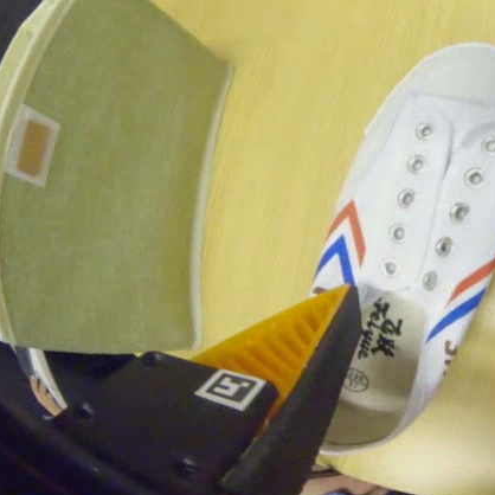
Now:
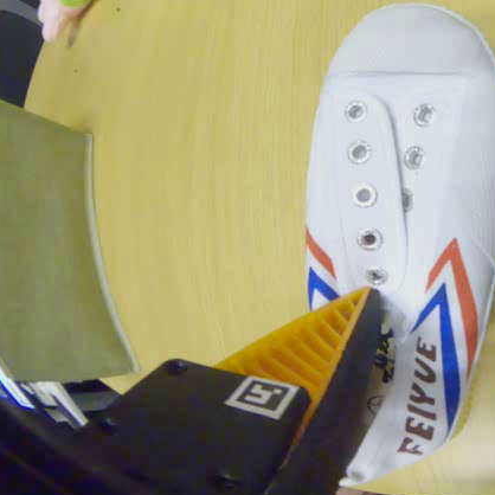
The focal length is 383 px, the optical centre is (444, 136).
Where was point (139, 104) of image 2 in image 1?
[324, 51]
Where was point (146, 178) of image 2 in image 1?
[326, 133]
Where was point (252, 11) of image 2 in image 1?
out of view
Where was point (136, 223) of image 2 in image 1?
[292, 179]
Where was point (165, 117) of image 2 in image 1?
[372, 74]
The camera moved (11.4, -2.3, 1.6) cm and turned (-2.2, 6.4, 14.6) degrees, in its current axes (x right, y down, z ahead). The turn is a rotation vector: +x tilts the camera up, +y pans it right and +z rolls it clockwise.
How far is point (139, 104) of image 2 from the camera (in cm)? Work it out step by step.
In image 1: (324, 51)
Lens distortion: too large to triangulate
Depth ≈ 23.2 cm
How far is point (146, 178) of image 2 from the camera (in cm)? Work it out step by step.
In image 1: (326, 133)
Lens distortion: too large to triangulate
Depth ≈ 20.9 cm
